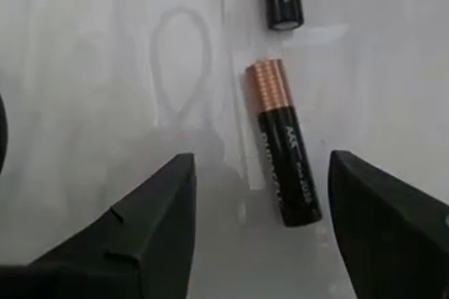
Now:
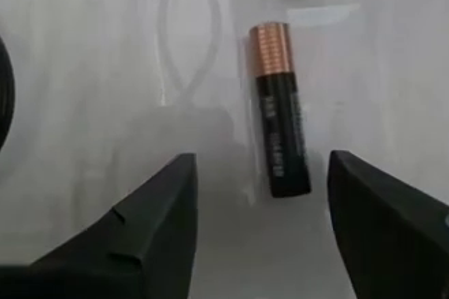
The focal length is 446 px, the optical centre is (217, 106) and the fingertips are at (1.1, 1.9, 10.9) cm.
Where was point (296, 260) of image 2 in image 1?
[295, 280]
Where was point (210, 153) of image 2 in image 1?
[206, 176]
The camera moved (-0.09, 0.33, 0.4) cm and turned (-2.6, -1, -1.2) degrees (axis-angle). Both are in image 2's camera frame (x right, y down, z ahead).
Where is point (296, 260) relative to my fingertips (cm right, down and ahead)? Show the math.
Match in image 1: (295, 280)
Lens distortion: small
With the camera's turn undone = (295, 280) rotated by (2.6, 1, 1.2) degrees = (298, 259)
Shift in x = 298 - 296 = 2 px, too small to triangulate
Depth ≈ 11.5 cm
Right of the camera = (x - centre x) × depth / focal length = (296 - 217) × 11.5 / 446 = 2.0 cm
Down from the camera = (y - centre y) × depth / focal length = (260 - 106) × 11.5 / 446 = 4.0 cm
Offset = (right, down, depth) - fingertips = (2.0, 4.0, 11.5) - (1.1, 1.9, 10.9) = (0.9, 2.1, 0.6) cm
If I closed now, would that point be between the fingertips? no
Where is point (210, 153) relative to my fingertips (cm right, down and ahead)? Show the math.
Match in image 1: (206, 176)
Lens distortion: small
With the camera's turn undone = (206, 176) rotated by (2.6, 1, 1.2) degrees = (213, 155)
Shift in x = 213 - 210 = 3 px, too small to triangulate
Depth ≈ 11.6 cm
Right of the camera = (x - centre x) × depth / focal length = (210 - 217) × 11.6 / 446 = -0.2 cm
Down from the camera = (y - centre y) × depth / focal length = (153 - 106) × 11.6 / 446 = 1.2 cm
Offset = (right, down, depth) - fingertips = (-0.2, 1.2, 11.6) - (1.1, 1.9, 10.9) = (-1.3, -0.7, 0.7) cm
If I closed now, would that point be between the fingertips? maybe
